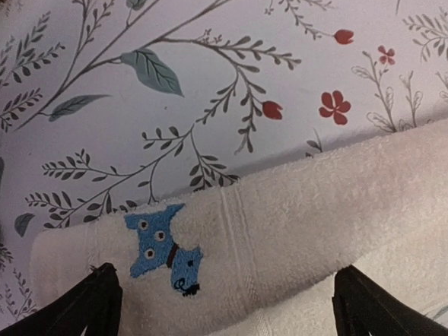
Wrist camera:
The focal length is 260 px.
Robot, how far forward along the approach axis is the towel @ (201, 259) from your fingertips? 1.1 centimetres
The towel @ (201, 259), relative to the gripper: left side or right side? Left
